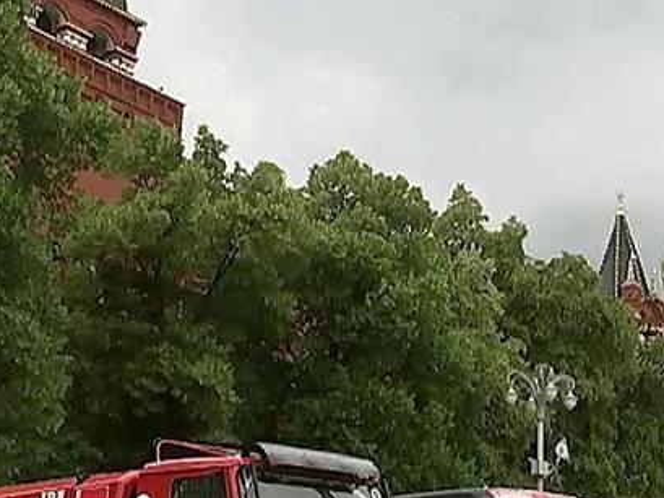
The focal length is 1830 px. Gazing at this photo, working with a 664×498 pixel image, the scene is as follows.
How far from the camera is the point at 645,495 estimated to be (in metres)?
51.5

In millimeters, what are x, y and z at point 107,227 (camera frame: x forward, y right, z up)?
(33217, -4071, 380)

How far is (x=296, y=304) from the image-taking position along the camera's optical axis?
3454cm

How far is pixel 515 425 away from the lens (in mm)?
40808

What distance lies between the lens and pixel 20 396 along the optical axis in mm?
25657

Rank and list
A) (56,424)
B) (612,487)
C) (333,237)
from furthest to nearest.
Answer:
(612,487) > (333,237) > (56,424)

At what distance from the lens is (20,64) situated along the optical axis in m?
26.9

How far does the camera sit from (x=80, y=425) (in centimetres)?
3218

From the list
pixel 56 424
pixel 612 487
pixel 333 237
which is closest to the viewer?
pixel 56 424

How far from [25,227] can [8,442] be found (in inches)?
122

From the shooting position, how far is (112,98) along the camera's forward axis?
55.1 metres

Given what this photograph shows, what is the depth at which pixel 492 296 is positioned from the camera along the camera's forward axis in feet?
138

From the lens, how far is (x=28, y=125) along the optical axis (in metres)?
27.3

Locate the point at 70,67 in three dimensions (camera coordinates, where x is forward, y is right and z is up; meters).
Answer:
(51.68, -7.35, 5.10)

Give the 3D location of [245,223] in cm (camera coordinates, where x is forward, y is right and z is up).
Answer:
(3345, -157, 47)

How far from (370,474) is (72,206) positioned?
577 inches

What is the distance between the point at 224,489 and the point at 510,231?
34594 millimetres

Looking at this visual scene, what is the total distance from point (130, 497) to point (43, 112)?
11.5 m

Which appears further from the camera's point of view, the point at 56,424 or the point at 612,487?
the point at 612,487

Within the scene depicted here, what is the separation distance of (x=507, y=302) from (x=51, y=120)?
23.6 metres

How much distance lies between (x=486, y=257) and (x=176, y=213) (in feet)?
55.3
